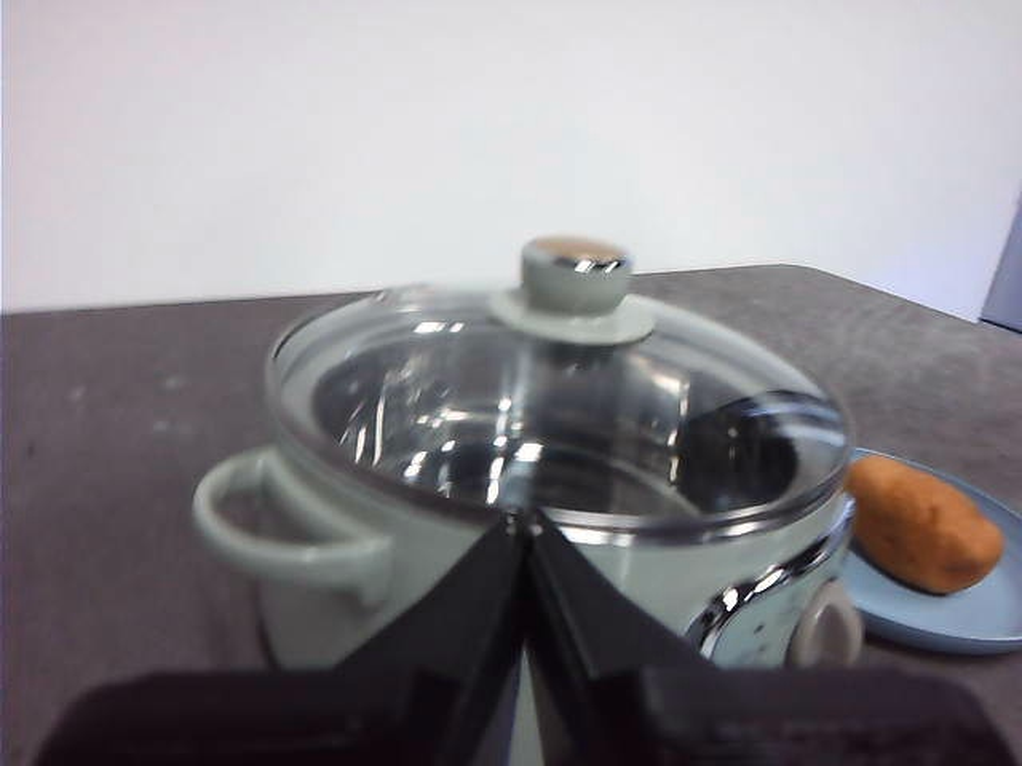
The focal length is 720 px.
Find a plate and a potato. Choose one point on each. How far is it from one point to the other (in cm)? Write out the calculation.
Plate: pixel (974, 621), depth ≈ 40.0 cm
Potato: pixel (920, 530), depth ≈ 40.6 cm
Gap in the image plane ≈ 5.6 cm
Depth gap = 40.6 - 40.0 = 0.6 cm
Straight-line distance = sqrt(gap in the image plane^2 + depth gap^2) = sqrt(5.6^2 + 0.6^2) = 5.6 cm
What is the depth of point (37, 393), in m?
0.530
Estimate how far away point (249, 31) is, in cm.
68.2
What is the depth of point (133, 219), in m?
0.697
